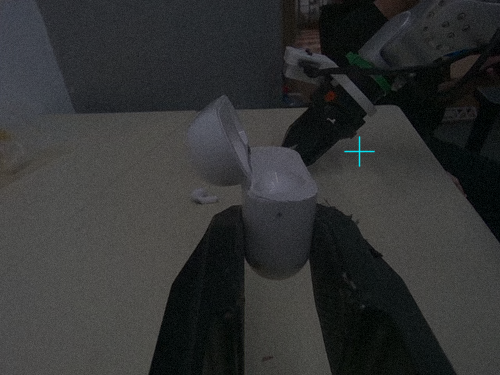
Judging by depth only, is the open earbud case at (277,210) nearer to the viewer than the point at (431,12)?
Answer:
yes
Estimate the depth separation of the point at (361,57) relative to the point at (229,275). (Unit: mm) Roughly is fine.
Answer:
246 millimetres, approximately.
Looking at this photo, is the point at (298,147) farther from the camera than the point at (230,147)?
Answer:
yes
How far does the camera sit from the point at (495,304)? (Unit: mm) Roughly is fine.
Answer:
It's about 191 millimetres away.
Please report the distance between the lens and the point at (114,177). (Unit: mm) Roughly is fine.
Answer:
393 millimetres from the camera.
